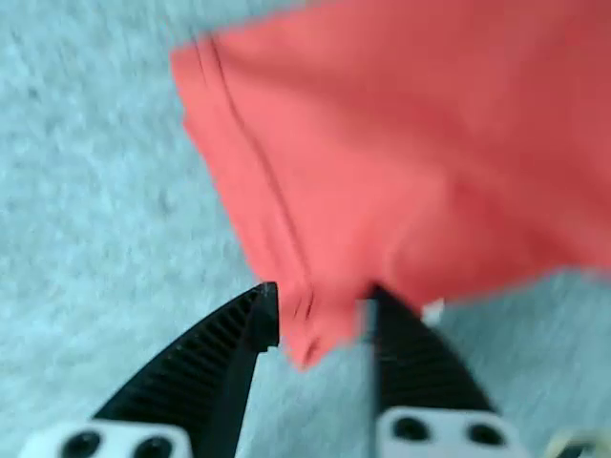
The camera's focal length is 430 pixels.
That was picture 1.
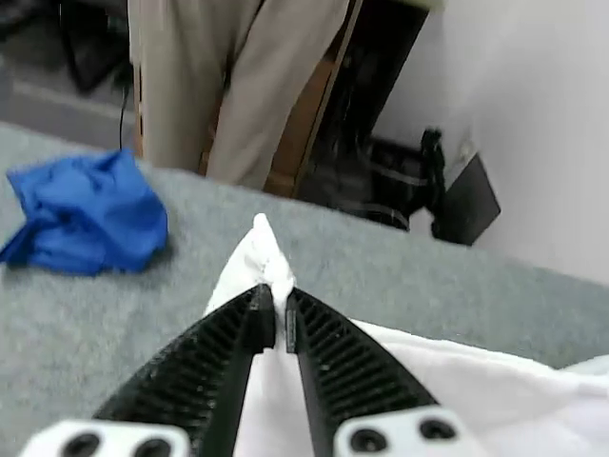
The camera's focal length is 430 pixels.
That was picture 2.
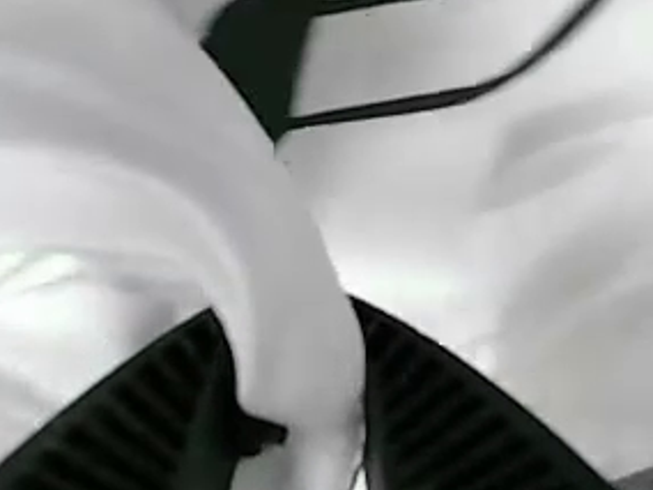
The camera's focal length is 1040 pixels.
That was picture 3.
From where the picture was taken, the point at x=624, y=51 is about 155 millimeters away.
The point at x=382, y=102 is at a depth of 160 millimeters.
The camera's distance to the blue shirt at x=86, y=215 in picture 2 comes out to 441 millimeters.
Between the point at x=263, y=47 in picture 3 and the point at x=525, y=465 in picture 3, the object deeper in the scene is the point at x=263, y=47 in picture 3.
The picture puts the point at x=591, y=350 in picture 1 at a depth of 228 millimeters.
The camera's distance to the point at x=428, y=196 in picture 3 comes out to 165 millimeters.
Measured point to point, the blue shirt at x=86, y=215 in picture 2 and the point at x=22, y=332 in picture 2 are 131 millimeters apart.
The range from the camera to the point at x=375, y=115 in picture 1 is 178 millimeters.
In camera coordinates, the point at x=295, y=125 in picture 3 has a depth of 162 millimeters.
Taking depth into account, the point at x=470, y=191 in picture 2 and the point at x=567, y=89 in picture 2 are 358 millimeters apart.
